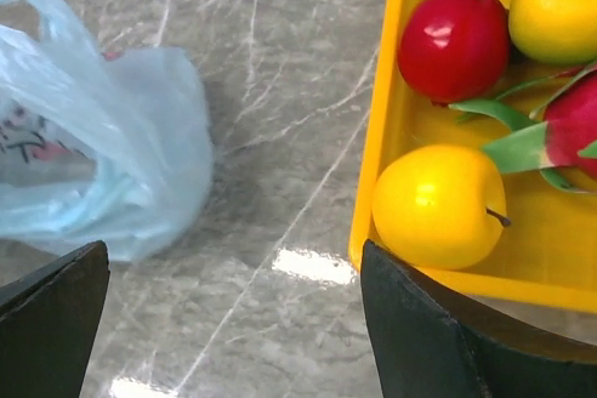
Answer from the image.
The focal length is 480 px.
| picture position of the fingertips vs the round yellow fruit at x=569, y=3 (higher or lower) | lower |
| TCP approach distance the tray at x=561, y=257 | 0.092 m |
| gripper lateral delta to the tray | 0.216 m to the right |
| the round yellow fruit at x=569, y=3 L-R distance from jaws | 0.189 m to the right |
